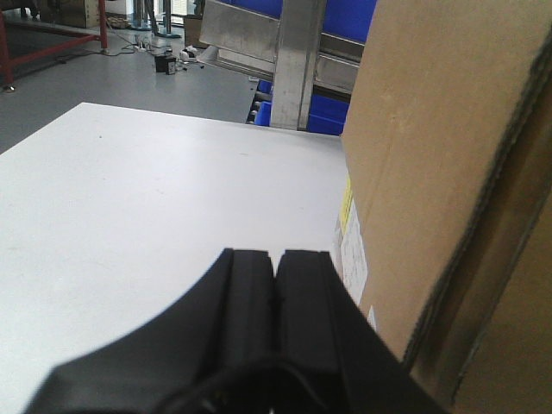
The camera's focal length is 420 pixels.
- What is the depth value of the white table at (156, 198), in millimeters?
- 496 mm
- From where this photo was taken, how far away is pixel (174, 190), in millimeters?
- 520 mm
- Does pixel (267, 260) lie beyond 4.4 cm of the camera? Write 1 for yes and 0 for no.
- 1
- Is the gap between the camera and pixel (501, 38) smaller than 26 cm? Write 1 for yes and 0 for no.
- 1
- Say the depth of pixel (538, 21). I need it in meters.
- 0.092 m
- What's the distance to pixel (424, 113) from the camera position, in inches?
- 6.0 in
